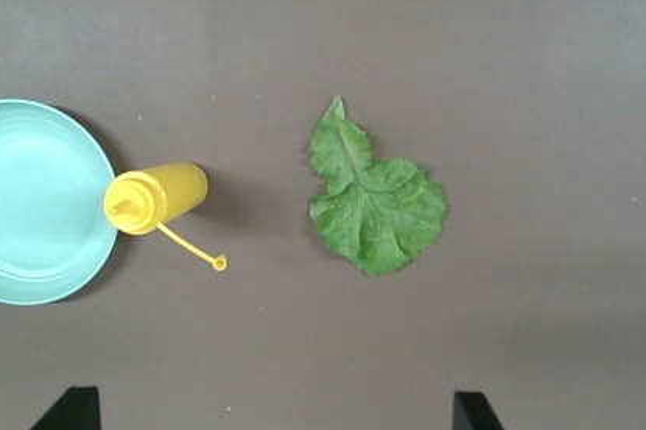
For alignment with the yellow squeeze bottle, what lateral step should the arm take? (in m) Left: 0.116 m
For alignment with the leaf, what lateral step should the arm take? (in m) Right: 0.072 m
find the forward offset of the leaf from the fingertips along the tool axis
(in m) 0.410 m
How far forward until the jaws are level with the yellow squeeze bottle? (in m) 0.276 m
